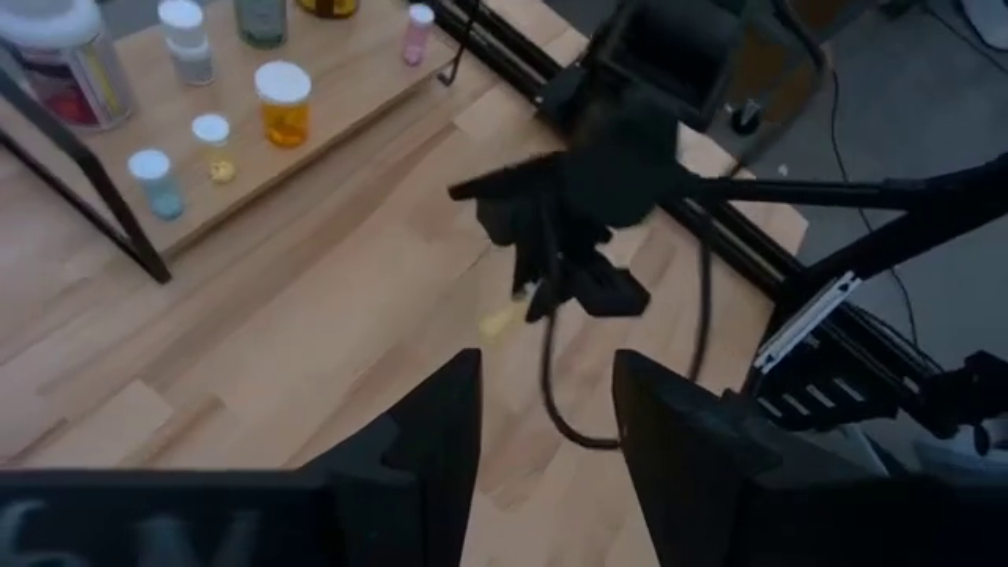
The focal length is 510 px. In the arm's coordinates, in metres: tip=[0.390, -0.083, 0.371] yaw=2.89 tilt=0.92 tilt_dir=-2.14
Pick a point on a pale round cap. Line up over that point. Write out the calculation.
Pale round cap: pixel (211, 128)
Spot straight below the gripper: (345, 519)
Gap right in the picture ≈ -0.157 m
Gap up in the picture ≈ 0.268 m
Picture right, in the arm's axes = (cos(yaw), sin(yaw)) = (cos(2.89), sin(2.89)) = (-0.969, 0.249)
Picture up, in the arm's axes = (-sin(yaw), cos(yaw)) = (-0.249, -0.969)
Move = gap right × picture right + gap up × picture up = -0.157 × (-0.969, 0.249) + 0.268 × (-0.249, -0.969) = (0.085, -0.299) m
New position = tip + move = (0.390, -0.083) + (0.085, -0.299) = (0.475, -0.382) m
Length of the move = √(0.085² + (-0.299)²) = 0.311 m
Lined up before the move (within 0.02 m)? 0.311 ≥ 0.02, so no
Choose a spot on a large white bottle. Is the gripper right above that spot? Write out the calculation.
Large white bottle: pixel (54, 32)
Spot straight below the gripper: (345, 519)
Gap right in the picture ≈ -0.256 m
Gap up in the picture ≈ 0.288 m
Picture right, in the arm's axes = (cos(yaw), sin(yaw)) = (cos(2.89), sin(2.89)) = (-0.969, 0.249)
Picture up, in the arm's axes = (-sin(yaw), cos(yaw)) = (-0.249, -0.969)
Move = gap right × picture right + gap up × picture up = -0.256 × (-0.969, 0.249) + 0.288 × (-0.249, -0.969) = (0.176, -0.343) m
New position = tip + move = (0.390, -0.083) + (0.176, -0.343) = (0.566, -0.426) m
Length of the move = √(0.176² + (-0.343)²) = 0.386 m
Lined up (within 0.02 m)? 0.386 ≥ 0.02, so no
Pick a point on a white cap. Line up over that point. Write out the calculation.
White cap: pixel (281, 77)
Spot straight below the gripper: (345, 519)
Gap right in the picture ≈ -0.119 m
Gap up in the picture ≈ 0.333 m
Picture right, in the arm's axes = (cos(yaw), sin(yaw)) = (cos(2.89), sin(2.89)) = (-0.969, 0.249)
Picture up, in the arm's axes = (-sin(yaw), cos(yaw)) = (-0.249, -0.969)
Move = gap right × picture right + gap up × picture up = -0.119 × (-0.969, 0.249) + 0.333 × (-0.249, -0.969) = (0.032, -0.352) m
New position = tip + move = (0.390, -0.083) + (0.032, -0.352) = (0.422, -0.435) m
Length of the move = √(0.032² + (-0.352)²) = 0.353 m
Lined up before the move (within 0.02 m)? 0.353 ≥ 0.02, so no
